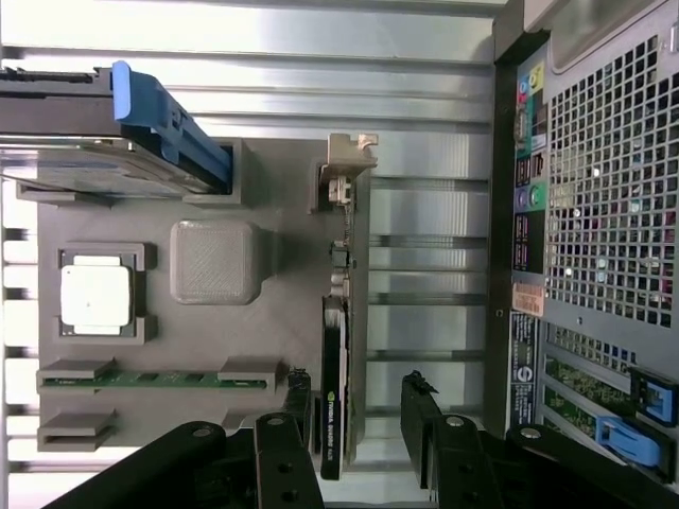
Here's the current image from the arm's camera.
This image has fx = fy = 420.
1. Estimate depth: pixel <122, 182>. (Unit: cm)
About 21 centimetres.
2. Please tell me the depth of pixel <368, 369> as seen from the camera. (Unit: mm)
About 291 millimetres.
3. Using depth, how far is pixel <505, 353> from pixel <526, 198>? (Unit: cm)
About 10 centimetres.
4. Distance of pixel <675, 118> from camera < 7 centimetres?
No.
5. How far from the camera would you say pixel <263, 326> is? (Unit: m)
About 0.28 metres.
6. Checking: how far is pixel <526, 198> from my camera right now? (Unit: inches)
About 10 inches.
